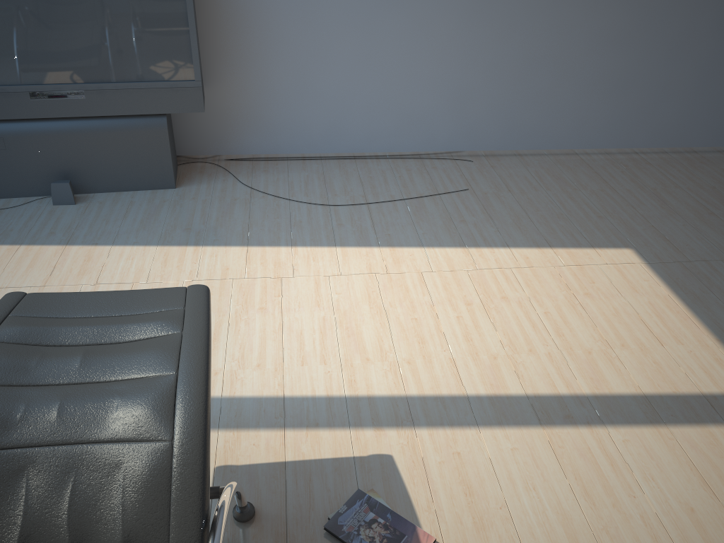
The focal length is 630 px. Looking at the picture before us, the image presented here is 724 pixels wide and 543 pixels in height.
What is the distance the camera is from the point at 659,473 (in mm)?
2283

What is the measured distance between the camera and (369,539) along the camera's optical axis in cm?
199

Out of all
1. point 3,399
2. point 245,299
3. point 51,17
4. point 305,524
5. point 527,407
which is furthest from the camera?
point 51,17

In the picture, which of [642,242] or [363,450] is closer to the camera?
[363,450]

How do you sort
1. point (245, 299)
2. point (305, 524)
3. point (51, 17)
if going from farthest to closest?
point (51, 17), point (245, 299), point (305, 524)

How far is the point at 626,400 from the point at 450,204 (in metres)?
1.85

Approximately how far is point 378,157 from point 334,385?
251 centimetres

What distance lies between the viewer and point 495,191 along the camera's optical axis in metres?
4.28

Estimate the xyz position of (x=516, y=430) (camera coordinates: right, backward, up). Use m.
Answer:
(0.60, -2.43, -0.62)

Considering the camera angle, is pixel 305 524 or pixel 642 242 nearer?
pixel 305 524

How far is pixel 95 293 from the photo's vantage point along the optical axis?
6.40 ft

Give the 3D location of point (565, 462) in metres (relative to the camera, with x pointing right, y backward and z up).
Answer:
(0.75, -2.31, -0.70)

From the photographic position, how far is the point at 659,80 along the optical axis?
4.66 meters

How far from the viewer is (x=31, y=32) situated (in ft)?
11.6

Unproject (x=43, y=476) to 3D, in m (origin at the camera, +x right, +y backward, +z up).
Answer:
(-0.73, -1.44, -0.47)

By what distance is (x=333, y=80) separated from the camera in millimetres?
4372

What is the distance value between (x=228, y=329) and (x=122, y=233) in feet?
3.79

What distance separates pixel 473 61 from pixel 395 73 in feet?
1.83

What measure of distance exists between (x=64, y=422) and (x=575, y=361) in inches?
82.8

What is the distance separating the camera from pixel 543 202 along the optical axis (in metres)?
4.15

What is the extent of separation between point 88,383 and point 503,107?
3.78m

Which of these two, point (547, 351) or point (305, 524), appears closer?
point (305, 524)

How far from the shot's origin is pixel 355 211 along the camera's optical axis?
13.0 feet
